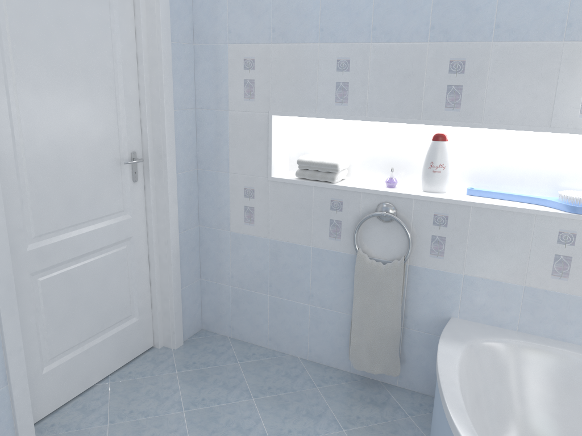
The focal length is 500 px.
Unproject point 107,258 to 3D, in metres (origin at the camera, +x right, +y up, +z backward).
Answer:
(-0.90, -0.20, -2.49)

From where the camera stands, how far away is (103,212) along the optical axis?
242 cm

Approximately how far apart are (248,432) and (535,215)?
154 centimetres

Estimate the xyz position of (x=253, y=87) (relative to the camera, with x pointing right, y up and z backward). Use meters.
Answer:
(-0.19, 0.66, -2.55)

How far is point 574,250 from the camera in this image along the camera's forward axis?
2.06 m

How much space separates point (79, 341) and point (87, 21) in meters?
1.47

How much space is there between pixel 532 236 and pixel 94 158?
1965 mm

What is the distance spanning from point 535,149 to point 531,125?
225 mm

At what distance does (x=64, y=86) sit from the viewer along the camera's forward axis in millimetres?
2129

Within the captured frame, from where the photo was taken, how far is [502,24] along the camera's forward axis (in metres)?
1.98

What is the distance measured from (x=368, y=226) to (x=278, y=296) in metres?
0.68

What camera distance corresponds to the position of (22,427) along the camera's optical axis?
6.66 feet

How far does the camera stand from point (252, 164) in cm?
267

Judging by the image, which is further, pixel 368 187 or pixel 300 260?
pixel 300 260

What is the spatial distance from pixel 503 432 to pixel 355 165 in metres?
1.39

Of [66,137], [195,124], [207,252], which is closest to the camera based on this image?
[66,137]

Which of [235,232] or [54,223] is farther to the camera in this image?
[235,232]

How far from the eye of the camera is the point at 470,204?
2.20m

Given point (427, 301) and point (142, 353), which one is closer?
point (427, 301)

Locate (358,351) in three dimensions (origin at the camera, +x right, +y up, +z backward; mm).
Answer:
(338, -671, -2526)

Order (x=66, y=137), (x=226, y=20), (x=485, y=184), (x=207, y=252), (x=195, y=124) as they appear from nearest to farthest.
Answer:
(x=66, y=137) < (x=485, y=184) < (x=226, y=20) < (x=195, y=124) < (x=207, y=252)

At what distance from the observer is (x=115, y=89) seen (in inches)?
93.6

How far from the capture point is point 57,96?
2105 millimetres
